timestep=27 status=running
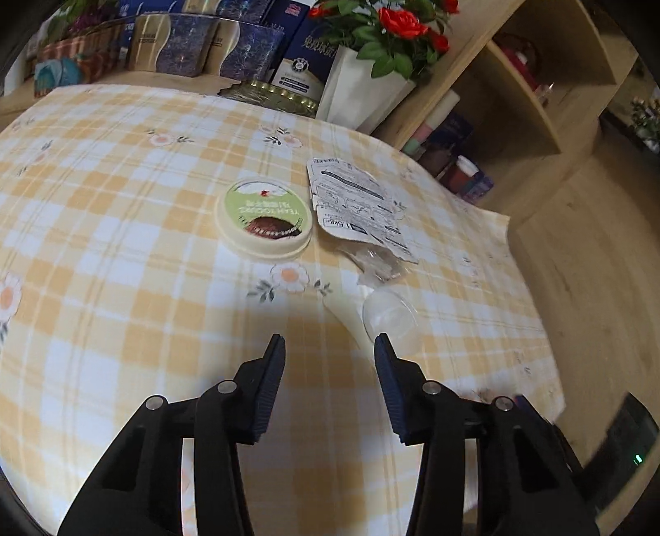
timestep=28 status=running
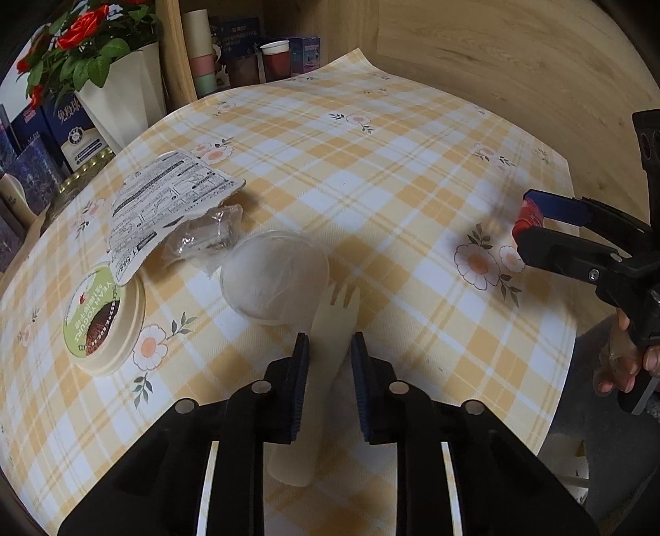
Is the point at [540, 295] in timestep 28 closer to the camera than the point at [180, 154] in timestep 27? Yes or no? Yes.
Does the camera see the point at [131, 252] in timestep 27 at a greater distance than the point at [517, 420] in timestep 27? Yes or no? Yes.
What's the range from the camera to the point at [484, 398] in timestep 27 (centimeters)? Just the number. 22.5
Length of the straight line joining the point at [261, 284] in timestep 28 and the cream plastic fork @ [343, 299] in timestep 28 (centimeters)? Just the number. 5.0
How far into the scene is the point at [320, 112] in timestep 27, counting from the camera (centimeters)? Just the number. 46.2
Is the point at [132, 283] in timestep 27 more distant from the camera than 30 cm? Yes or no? No.
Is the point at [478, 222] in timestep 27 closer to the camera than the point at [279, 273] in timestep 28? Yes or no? No.
